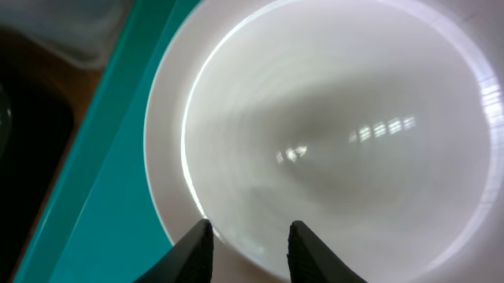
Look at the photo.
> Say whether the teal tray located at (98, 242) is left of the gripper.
Yep
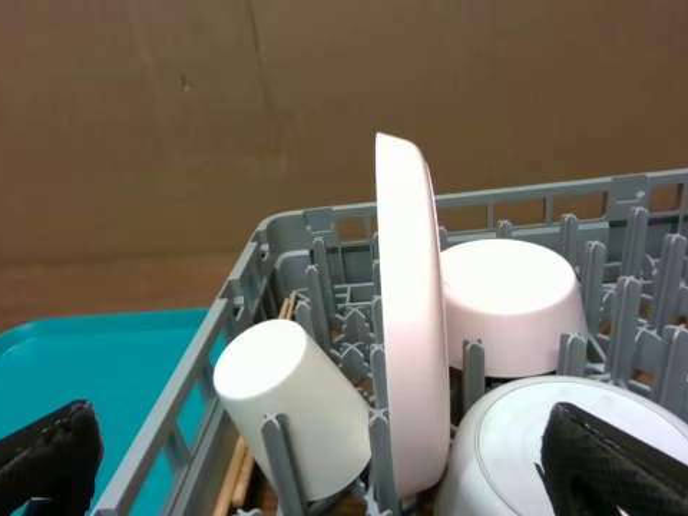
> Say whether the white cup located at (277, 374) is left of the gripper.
Yep
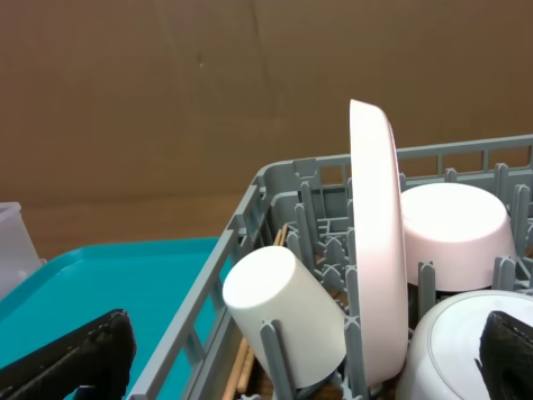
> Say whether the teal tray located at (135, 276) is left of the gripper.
Yep
